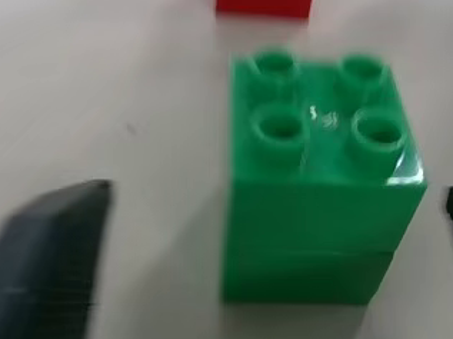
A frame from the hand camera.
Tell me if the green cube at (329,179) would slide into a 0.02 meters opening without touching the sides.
no
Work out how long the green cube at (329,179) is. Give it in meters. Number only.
0.047
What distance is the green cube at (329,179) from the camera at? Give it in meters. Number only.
0.093
